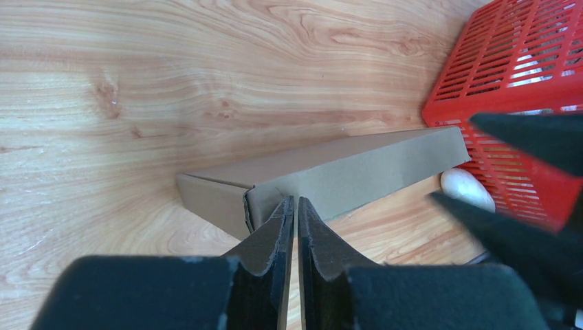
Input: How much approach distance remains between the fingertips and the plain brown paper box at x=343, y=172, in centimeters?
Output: Roughly 2.5 cm.
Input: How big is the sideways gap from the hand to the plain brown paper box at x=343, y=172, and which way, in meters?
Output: Estimate: 0.028 m to the right.
